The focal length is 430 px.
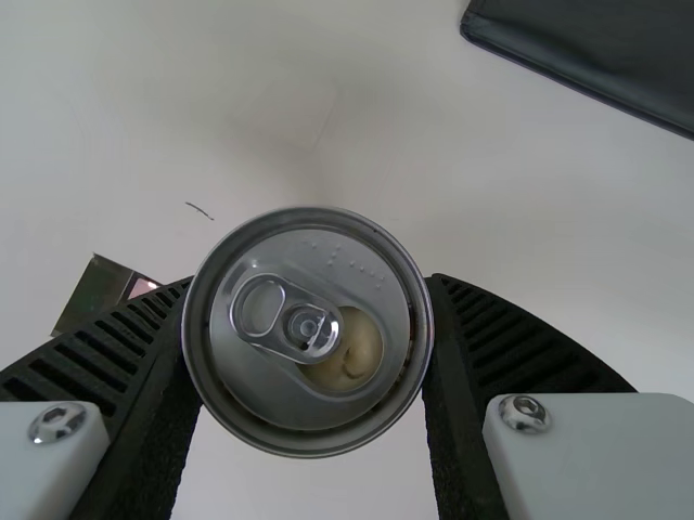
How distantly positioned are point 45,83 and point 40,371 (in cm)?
30.6

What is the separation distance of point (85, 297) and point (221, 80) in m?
0.177

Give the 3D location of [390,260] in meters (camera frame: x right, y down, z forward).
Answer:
(0.010, 0.000, 0.098)

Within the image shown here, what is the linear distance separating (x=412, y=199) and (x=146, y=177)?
0.185 metres

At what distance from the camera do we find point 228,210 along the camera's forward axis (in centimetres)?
29.3

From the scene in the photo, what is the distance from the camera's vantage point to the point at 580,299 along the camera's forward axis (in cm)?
29.6

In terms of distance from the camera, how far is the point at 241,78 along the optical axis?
303 millimetres

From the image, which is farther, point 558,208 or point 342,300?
point 558,208

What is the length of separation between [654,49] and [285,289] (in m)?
0.304

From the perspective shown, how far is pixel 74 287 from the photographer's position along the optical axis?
11.13 inches

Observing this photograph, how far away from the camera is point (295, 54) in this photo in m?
0.307

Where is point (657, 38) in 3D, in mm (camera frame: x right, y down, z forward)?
(189, -135, 257)

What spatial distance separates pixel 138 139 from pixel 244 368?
0.260 m

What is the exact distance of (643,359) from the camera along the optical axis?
29.4 centimetres

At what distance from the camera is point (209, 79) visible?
302mm

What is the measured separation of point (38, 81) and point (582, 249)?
403mm

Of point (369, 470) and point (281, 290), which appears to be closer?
point (281, 290)

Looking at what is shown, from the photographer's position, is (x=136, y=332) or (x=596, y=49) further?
(x=596, y=49)

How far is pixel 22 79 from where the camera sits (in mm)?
297

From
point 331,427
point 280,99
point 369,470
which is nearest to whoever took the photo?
point 331,427

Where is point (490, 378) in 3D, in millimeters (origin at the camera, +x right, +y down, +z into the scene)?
(27, 22, 80)

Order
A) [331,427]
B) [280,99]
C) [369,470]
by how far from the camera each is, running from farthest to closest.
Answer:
1. [280,99]
2. [369,470]
3. [331,427]

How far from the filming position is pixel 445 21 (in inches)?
12.38
